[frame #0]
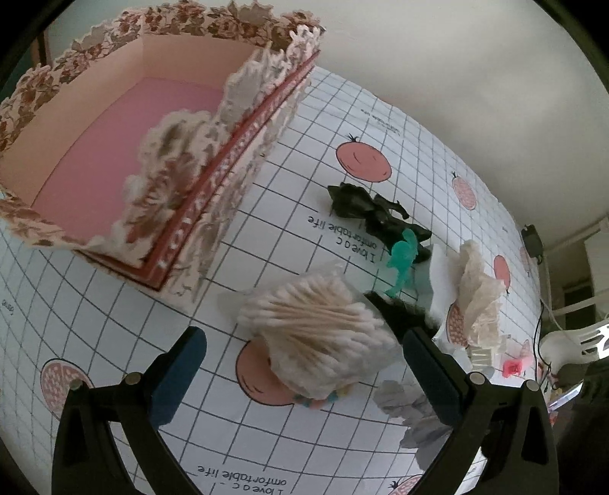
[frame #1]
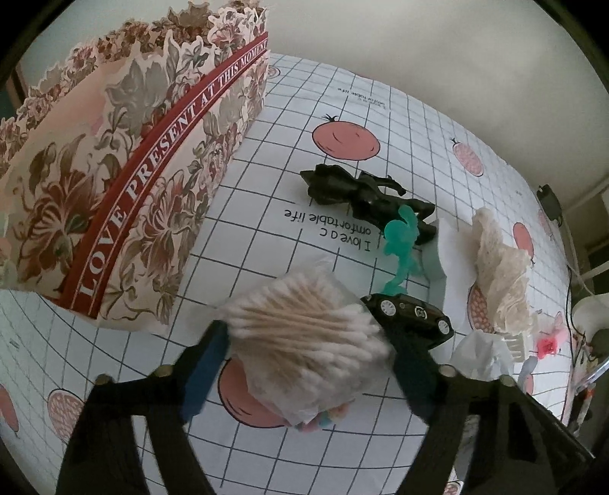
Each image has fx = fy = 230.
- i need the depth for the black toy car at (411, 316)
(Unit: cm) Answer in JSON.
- {"estimate_cm": 11.7}
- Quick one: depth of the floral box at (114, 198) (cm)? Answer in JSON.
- {"estimate_cm": 5.9}
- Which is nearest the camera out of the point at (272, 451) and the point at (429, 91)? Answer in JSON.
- {"estimate": "point at (272, 451)"}
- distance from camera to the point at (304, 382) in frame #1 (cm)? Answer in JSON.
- {"estimate_cm": 8.8}
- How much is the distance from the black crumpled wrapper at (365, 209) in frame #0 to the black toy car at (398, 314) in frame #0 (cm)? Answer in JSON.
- {"estimate_cm": 8.6}
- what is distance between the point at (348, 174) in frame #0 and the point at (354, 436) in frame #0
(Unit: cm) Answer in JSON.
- {"estimate_cm": 24.1}
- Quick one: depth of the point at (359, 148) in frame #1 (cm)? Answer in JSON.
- {"estimate_cm": 20.5}
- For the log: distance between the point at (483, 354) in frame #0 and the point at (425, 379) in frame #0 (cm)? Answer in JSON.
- {"estimate_cm": 19.1}
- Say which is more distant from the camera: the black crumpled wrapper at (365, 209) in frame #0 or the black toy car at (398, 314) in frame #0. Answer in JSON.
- {"estimate": "black crumpled wrapper"}
